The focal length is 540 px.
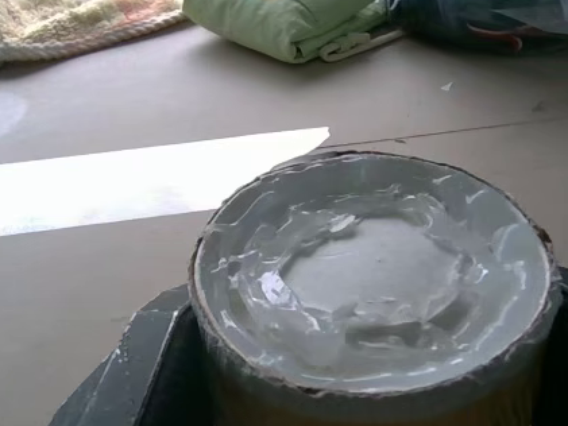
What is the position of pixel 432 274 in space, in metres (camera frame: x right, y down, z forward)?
(0.022, 0.009, 0.076)

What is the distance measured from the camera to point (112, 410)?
0.06 meters

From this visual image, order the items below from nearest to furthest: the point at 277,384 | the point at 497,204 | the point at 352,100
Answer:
the point at 277,384, the point at 497,204, the point at 352,100

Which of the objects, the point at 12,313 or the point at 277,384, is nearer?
the point at 277,384

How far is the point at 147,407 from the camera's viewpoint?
0.201 ft

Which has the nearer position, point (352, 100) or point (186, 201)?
point (186, 201)

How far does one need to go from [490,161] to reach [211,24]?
0.23 metres

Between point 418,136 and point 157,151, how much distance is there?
0.12m

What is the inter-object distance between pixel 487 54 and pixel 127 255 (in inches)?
10.02

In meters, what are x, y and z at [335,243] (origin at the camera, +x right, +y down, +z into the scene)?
(0.008, 0.005, 0.084)

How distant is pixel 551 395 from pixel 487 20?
0.952 feet

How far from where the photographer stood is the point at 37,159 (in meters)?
0.26

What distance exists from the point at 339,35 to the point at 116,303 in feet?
0.76

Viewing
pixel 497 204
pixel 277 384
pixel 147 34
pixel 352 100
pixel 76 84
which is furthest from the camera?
pixel 147 34

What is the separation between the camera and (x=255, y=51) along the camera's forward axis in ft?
1.18

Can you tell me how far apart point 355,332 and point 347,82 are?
10.20 inches

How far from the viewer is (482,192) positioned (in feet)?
0.28

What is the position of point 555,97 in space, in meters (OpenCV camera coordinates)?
(0.145, -0.062, 0.280)

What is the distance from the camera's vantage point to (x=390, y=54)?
1.108 ft

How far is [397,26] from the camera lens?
0.37 metres

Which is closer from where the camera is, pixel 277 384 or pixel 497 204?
pixel 277 384

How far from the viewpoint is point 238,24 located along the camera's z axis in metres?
0.36

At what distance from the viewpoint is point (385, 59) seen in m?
0.33
